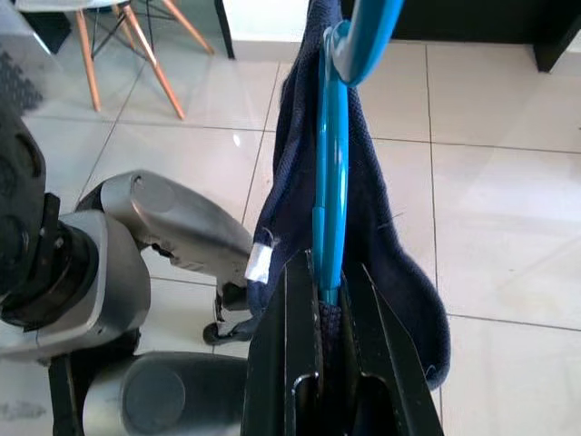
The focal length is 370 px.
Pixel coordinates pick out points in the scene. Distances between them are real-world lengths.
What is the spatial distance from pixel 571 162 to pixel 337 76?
130.7cm

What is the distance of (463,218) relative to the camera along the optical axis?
1038 mm

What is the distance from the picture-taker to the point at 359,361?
0.065 meters

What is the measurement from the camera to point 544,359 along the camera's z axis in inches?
33.90

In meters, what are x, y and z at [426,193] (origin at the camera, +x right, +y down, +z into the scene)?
(0.401, -0.060, 1.084)

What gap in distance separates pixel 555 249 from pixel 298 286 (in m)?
1.135

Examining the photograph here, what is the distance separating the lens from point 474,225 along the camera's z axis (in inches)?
40.35

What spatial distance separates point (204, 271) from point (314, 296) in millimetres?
450

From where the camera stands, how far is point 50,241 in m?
0.257

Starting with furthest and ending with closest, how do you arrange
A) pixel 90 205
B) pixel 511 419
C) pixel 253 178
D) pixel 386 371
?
1. pixel 253 178
2. pixel 511 419
3. pixel 90 205
4. pixel 386 371

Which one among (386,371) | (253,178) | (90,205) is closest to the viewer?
(386,371)

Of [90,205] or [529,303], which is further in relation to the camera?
[529,303]

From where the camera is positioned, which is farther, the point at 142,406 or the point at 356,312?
the point at 142,406

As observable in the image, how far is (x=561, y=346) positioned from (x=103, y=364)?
995mm

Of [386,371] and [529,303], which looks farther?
[529,303]

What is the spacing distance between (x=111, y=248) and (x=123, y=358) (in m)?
0.099

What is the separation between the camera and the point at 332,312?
0.252 feet

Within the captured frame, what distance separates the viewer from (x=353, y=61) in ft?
0.204

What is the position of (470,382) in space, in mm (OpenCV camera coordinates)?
(422, 396, 854)

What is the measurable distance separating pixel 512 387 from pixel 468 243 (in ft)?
1.171

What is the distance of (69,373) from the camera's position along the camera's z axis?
29.5 centimetres

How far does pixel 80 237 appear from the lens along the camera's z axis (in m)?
0.295

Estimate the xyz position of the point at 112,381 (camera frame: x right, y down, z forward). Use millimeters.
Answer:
(-141, 132, 288)
